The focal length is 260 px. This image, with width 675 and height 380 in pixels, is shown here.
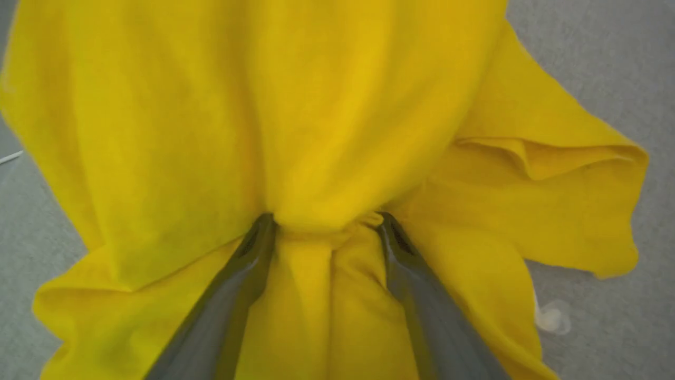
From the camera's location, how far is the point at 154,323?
9.3cm

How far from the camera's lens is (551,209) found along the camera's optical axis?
0.105 m

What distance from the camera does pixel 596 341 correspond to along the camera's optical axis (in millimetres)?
102

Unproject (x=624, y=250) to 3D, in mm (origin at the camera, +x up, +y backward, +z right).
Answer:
(-28, -102, 121)

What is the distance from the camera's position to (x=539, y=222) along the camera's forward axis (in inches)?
4.14

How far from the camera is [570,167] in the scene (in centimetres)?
10.0

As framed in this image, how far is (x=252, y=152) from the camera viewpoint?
0.324ft

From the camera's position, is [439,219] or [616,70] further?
[616,70]

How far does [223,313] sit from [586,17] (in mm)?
231

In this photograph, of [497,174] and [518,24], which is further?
[518,24]

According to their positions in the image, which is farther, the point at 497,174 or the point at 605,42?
the point at 605,42

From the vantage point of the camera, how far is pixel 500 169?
0.357 ft

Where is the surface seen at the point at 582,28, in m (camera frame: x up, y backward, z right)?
(0.089, -0.139, 0.141)

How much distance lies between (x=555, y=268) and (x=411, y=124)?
89 mm

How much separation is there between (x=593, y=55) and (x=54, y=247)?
11.40 inches

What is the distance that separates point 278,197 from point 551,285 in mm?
118

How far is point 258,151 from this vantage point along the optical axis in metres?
0.099

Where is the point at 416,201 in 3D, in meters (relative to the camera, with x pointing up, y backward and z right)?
(-0.008, -0.109, 0.034)

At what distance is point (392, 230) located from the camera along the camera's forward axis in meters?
0.091

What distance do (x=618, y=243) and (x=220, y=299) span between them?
5.98 inches

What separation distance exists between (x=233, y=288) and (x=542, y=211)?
0.391 feet
